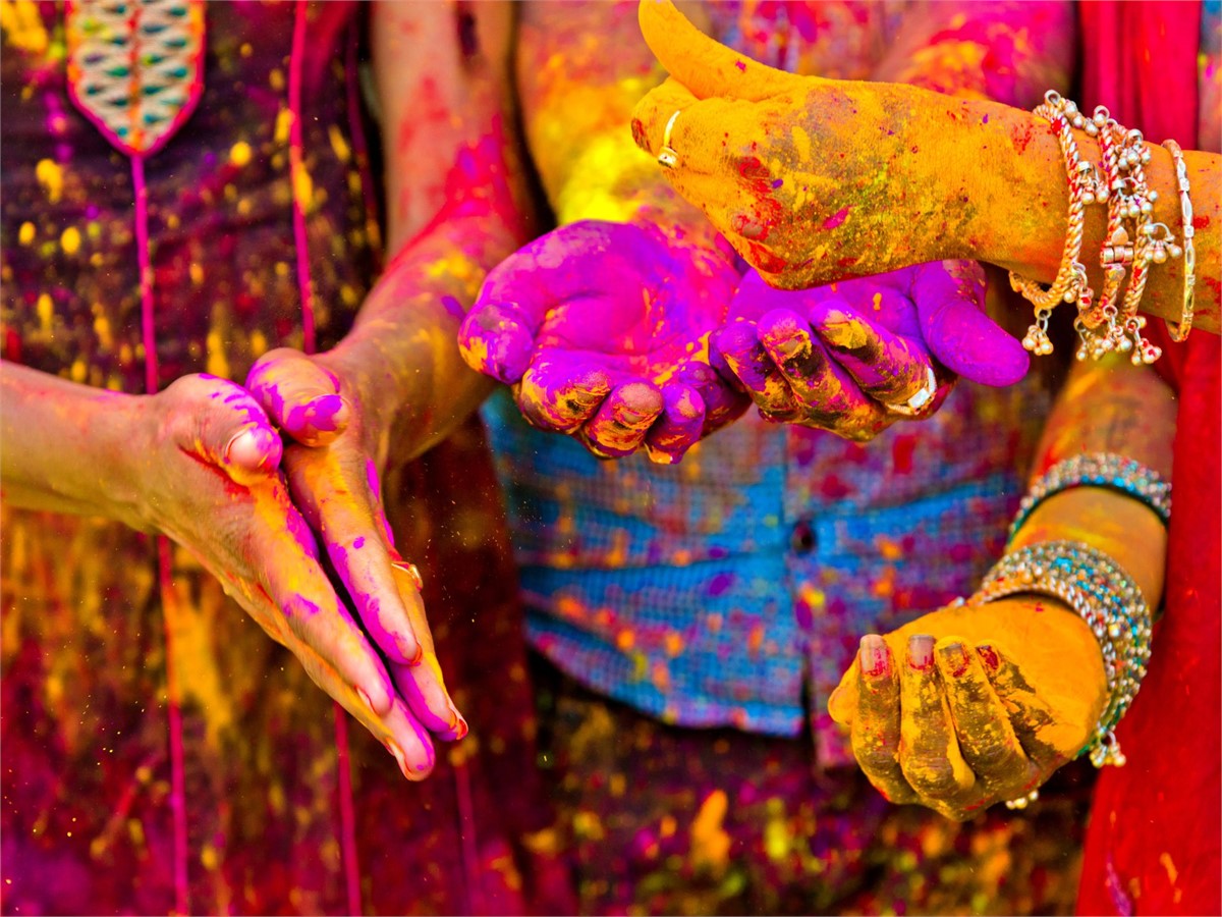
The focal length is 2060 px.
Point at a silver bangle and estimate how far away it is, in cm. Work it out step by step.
Location: (1189, 249)
Opposite edges: (1174, 141), (1186, 336)
Span in the image = √((1186 − 1174)² + (336 − 141)²) = 195 px
True span ≈ 6.0 cm
Depth = focal length × true span ÷ span in the image = 2060 × 6.0 ÷ 195 = 63.4 cm
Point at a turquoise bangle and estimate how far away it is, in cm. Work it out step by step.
Location: (1099, 477)
Opposite edges: (1026, 493), (1169, 482)
Span in the image = √((1169 − 1026)² + (493 − 482)²) = 143 px
True span ≈ 5.3 cm
Depth = focal length × true span ÷ span in the image = 2060 × 5.3 ÷ 143 = 76.3 cm
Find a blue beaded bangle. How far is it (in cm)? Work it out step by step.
Location: (1090, 605)
Opposite edges: (1044, 544), (1122, 762)
Span in the image = √((1122 − 1044)² + (762 − 544)²) = 232 px
True span ≈ 8.1 cm
Depth = focal length × true span ÷ span in the image = 2060 × 8.1 ÷ 232 = 71.9 cm
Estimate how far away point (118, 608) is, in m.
0.774
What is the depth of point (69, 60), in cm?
75.8
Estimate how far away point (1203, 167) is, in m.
0.638
